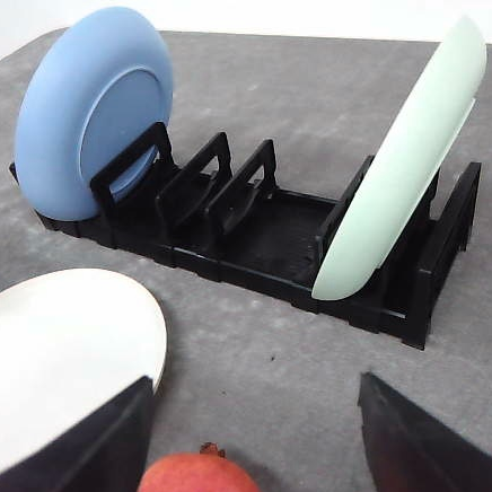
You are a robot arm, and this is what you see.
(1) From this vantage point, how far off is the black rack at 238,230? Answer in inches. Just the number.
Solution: 18
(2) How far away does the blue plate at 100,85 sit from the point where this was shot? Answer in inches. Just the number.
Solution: 16
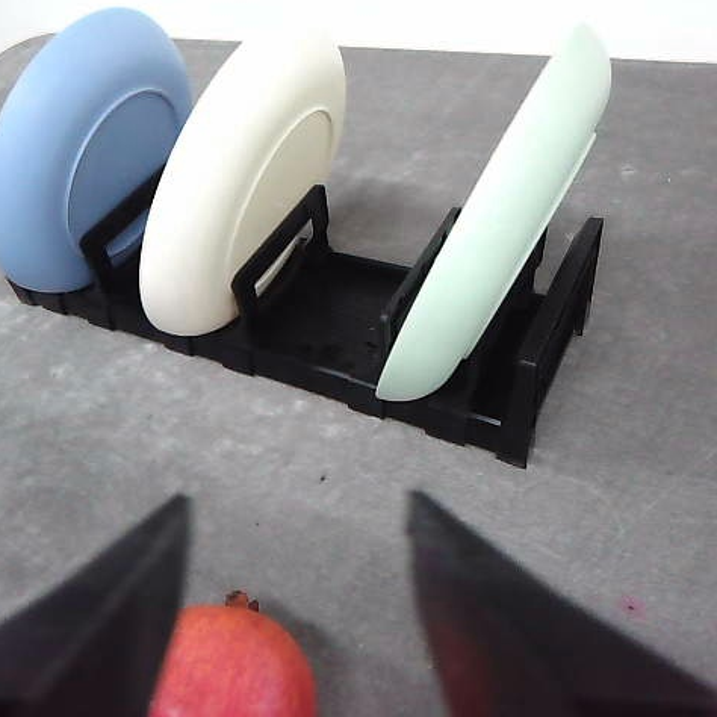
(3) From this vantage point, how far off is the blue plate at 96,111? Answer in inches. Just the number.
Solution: 16
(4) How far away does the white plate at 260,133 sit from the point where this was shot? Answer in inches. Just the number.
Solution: 13
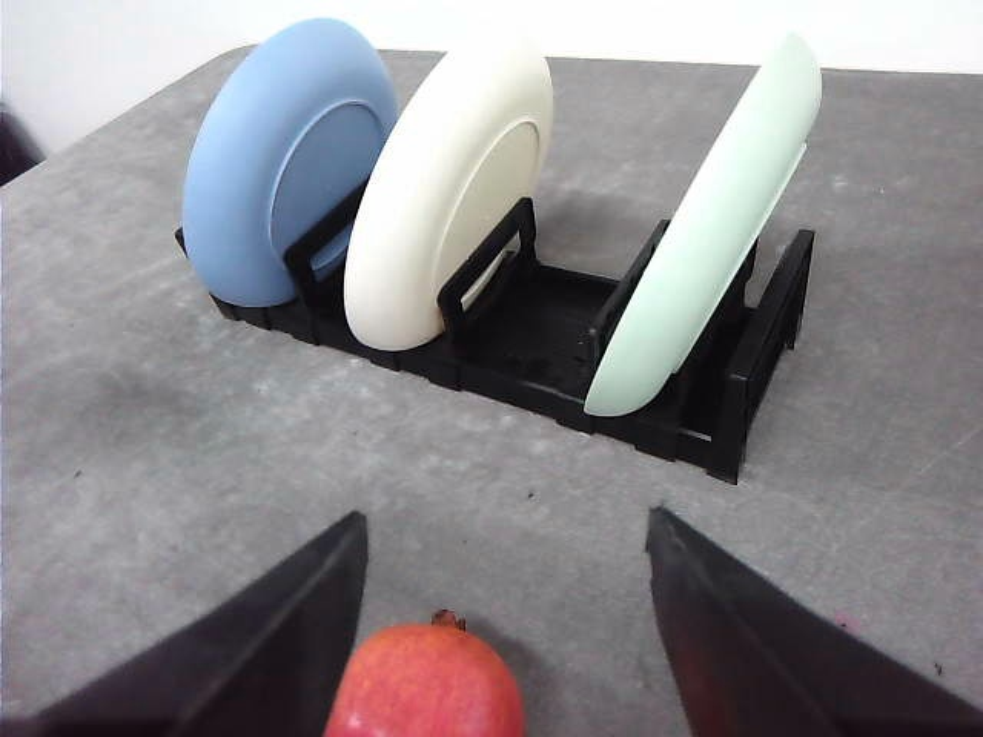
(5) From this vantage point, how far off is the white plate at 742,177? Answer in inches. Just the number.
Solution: 10
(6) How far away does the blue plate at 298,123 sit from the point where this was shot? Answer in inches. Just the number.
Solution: 16
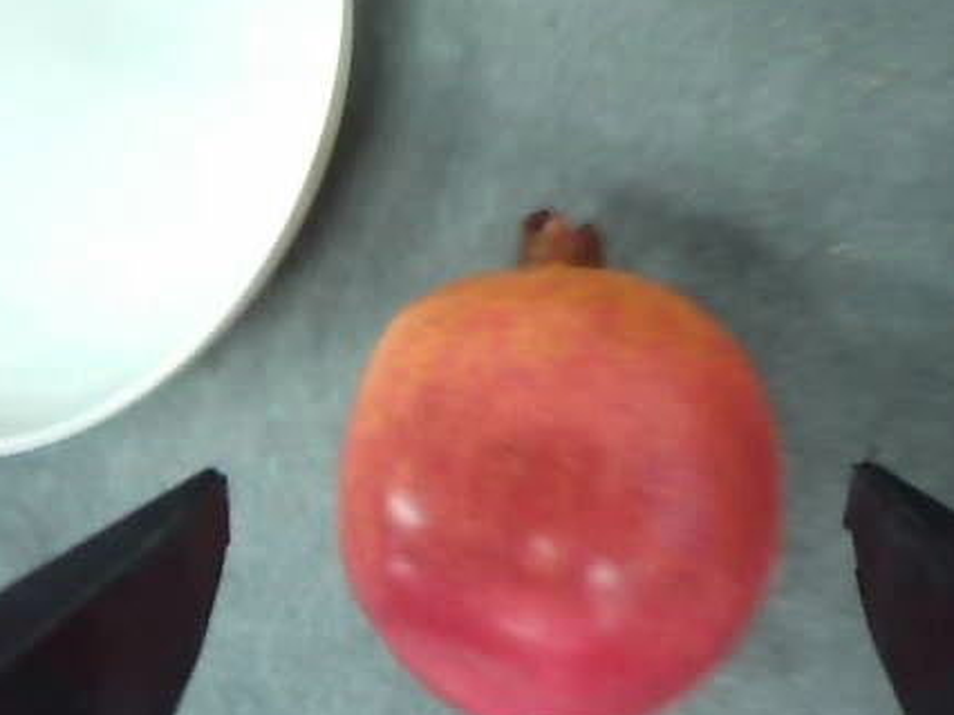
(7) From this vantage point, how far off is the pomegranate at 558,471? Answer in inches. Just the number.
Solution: 6
